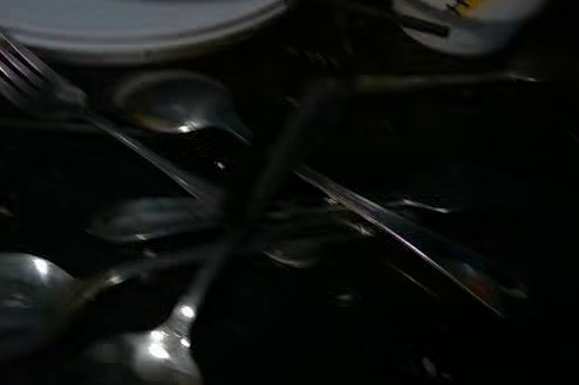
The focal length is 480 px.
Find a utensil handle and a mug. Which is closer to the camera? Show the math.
Utensil handle: at (201, 188), depth ≈ 20.0 cm
Mug: at (484, 5), depth ≈ 24.0 cm
Comparison: 20.0 < 24.0
Closer: utensil handle
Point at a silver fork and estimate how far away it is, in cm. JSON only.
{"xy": [18, 74], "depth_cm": 22.7}
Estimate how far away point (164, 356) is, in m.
0.159
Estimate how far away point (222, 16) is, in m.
0.249
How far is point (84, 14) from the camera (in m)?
0.247
